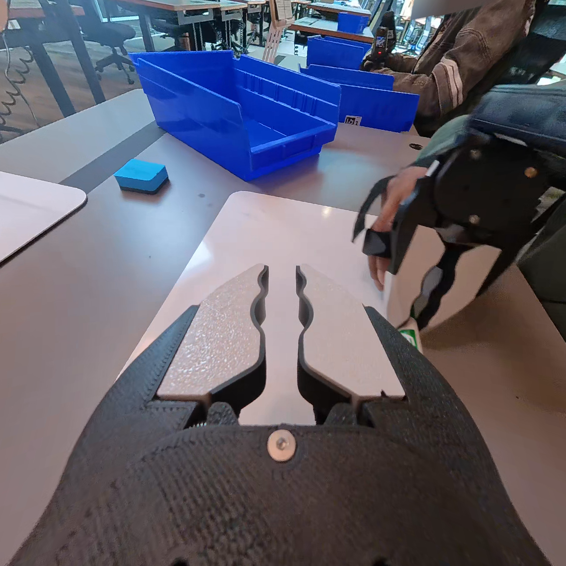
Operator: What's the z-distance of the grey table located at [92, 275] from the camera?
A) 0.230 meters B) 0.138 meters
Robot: A) 0.230 meters
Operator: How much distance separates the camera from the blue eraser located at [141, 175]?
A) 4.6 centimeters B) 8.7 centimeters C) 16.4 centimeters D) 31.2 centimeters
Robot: D) 31.2 centimeters
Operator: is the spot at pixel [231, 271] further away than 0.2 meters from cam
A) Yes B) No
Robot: A) Yes
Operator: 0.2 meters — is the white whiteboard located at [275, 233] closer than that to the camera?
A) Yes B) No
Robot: B) No
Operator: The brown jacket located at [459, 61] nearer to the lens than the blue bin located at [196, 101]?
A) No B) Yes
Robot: A) No
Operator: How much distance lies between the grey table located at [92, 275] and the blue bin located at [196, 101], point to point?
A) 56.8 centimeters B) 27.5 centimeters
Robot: B) 27.5 centimeters
